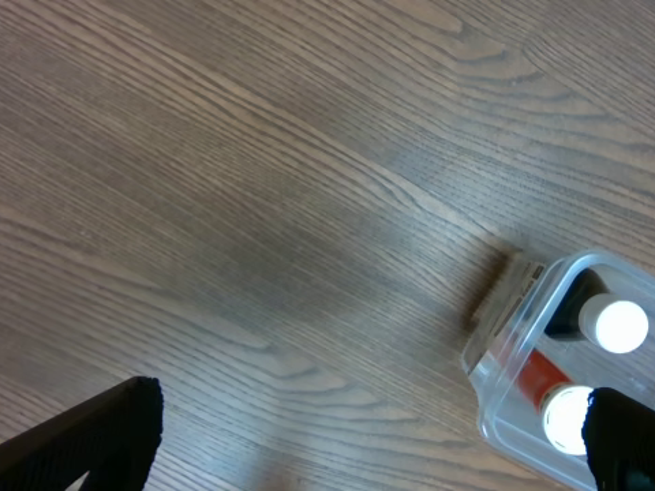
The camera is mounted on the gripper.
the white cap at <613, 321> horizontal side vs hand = Right
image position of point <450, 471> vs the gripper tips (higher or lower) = Lower
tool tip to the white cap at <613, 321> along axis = 12.7 cm
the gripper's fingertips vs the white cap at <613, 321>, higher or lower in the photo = Lower
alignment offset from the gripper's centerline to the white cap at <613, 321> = 13.2 cm right, 7.0 cm down
